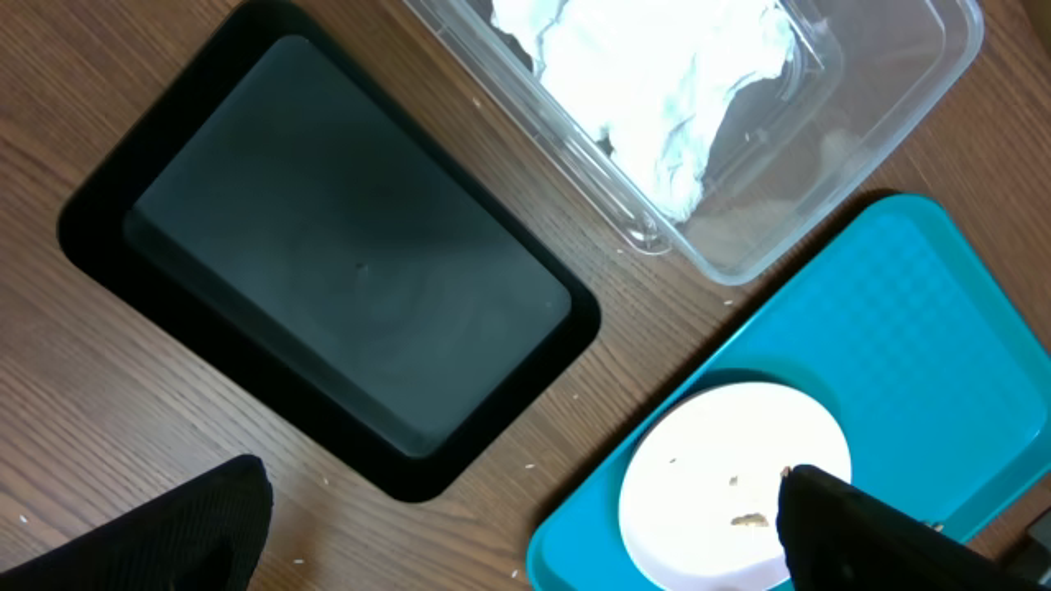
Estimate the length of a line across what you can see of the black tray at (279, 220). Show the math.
Real size ~ 29.5 cm
Edge pixels: (155, 105), (494, 435)
Apparent size = sqrt((494 - 155)**2 + (435 - 105)**2) = 473 px
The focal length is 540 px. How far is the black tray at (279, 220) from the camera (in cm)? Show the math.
Distance from the camera = focal length * real size / apparent size = 540 * 29.5 / 473 = 33.7 cm
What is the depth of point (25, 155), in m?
0.30
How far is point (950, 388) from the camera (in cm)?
43.5
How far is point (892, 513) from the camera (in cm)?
7.4
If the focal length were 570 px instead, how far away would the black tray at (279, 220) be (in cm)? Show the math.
Distance from the camera = focal length * real size / apparent size = 570 * 29.5 / 473 = 35.5 cm
